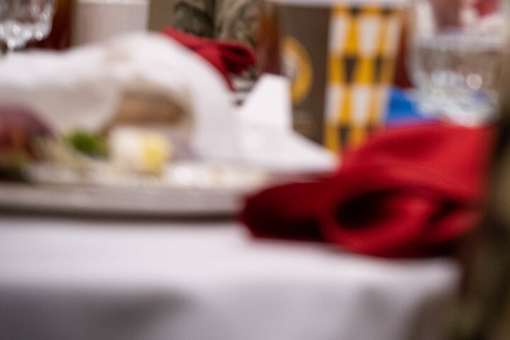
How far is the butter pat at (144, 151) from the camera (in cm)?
298.1
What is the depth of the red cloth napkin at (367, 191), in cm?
263.4
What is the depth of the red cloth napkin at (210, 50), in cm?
493.6
